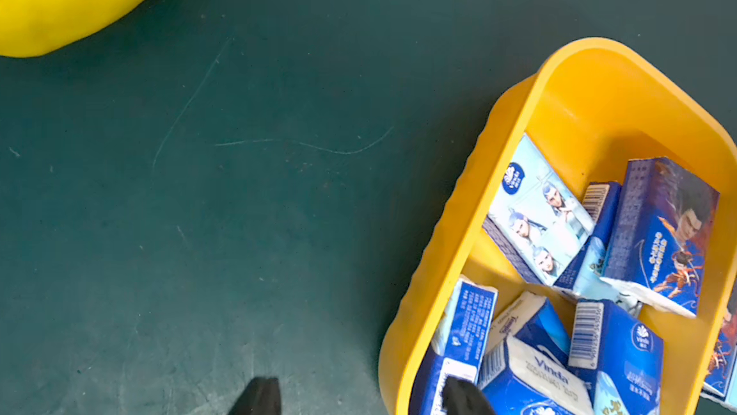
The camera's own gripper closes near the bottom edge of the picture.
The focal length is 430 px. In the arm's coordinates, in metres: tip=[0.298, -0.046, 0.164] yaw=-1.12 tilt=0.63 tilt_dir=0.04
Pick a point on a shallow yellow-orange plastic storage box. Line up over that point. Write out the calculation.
Shallow yellow-orange plastic storage box: pixel (602, 111)
Where the gripper would land: (288, 290)
Error right in the picture: about 0.202 m
Error up in the picture: about 0.101 m
Picture right, in the arm's axes = (cos(yaw), sin(yaw)) = (cos(-1.12), sin(-1.12)) = (0.436, -0.900)
Picture up, in the arm's axes = (-sin(yaw), cos(yaw)) = (0.900, 0.436)
Move = error right * picture right + error up * picture up = 0.202 * (0.436, -0.900) + 0.101 * (0.900, 0.436) = (0.179, -0.138) m
Target = tip + move = (0.298, -0.046) + (0.179, -0.138) = (0.477, -0.184) m
Distance to move = sqrt(0.179^2 + (-0.138)^2) = 0.226 m
Lined up already (within 0.02 m)? 0.226 >= 0.02, so no
